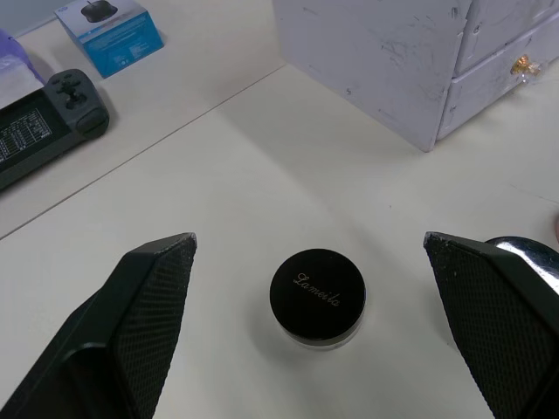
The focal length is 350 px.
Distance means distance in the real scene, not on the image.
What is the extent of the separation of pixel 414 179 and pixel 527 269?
0.185 meters

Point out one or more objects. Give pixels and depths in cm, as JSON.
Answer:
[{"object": "black compact", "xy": [317, 298], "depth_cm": 18.7}]

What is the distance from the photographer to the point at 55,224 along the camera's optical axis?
0.296 metres

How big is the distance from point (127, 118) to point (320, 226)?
249 millimetres

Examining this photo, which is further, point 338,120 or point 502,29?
point 338,120

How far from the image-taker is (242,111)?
0.329m

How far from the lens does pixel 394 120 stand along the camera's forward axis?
268mm

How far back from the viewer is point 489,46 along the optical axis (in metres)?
0.216

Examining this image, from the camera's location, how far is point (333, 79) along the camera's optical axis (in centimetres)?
30.5

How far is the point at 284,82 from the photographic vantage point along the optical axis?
34.3 cm

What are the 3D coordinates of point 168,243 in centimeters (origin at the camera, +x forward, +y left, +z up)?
(8.5, 2.8, -0.9)

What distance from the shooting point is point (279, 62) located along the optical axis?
358 mm

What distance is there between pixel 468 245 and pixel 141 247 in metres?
0.080

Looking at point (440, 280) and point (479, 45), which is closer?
point (440, 280)

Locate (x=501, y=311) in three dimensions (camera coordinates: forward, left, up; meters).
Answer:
(0.068, -0.045, -0.021)

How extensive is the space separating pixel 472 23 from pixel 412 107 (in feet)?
0.210

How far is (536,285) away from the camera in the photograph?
65 mm

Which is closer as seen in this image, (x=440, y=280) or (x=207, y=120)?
(x=440, y=280)
